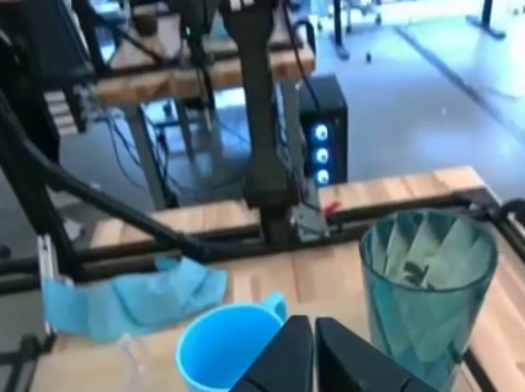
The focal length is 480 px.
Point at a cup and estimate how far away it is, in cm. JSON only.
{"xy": [428, 250], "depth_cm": 34.9}
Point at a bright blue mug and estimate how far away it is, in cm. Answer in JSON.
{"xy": [224, 341], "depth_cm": 38.4}
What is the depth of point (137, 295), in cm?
69.8
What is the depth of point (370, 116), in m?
3.164
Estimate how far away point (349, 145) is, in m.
2.888
